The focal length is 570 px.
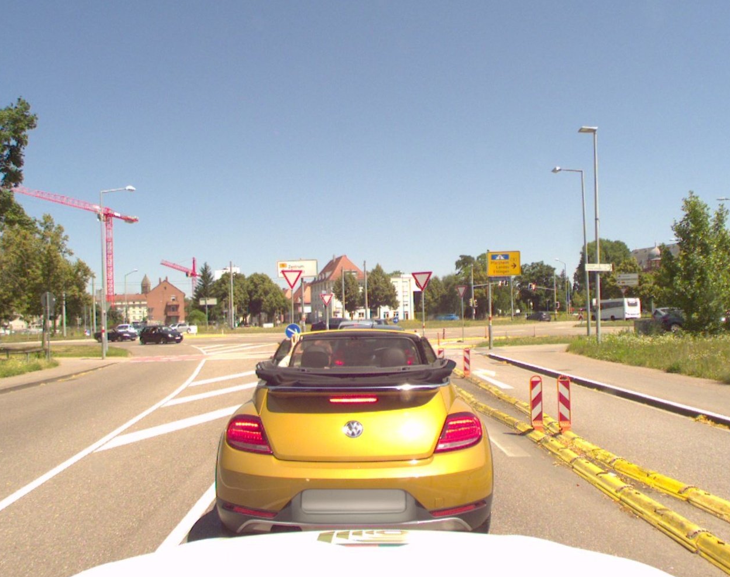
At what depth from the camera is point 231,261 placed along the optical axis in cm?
7123

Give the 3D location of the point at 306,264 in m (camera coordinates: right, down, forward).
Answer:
(-2.68, -1.03, 25.75)

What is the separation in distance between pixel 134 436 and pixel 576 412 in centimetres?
661

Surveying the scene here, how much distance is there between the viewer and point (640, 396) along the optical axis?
10101 mm

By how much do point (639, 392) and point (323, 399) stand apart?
8625 mm

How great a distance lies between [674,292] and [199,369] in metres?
19.2

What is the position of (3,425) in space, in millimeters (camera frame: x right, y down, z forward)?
(-5961, 2243, 9155)

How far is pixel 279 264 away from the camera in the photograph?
25569 mm

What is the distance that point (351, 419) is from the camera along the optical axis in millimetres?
3380

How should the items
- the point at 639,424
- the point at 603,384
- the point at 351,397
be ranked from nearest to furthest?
the point at 351,397
the point at 639,424
the point at 603,384

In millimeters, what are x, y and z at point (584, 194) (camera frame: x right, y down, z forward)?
(12595, -5283, 33146)

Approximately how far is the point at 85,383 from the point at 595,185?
726 inches

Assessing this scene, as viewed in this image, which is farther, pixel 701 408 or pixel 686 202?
pixel 686 202

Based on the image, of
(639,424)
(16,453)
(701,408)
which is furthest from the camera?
(701,408)

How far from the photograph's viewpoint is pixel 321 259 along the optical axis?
26.1 m

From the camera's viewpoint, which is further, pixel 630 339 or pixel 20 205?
pixel 20 205

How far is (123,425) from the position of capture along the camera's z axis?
28.2ft

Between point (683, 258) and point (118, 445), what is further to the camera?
point (683, 258)

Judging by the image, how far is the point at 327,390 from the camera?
3430 millimetres

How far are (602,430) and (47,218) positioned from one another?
38.3 metres

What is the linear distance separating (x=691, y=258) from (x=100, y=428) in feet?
79.1

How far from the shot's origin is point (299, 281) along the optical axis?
69.5 feet

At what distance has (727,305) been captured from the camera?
23644 mm
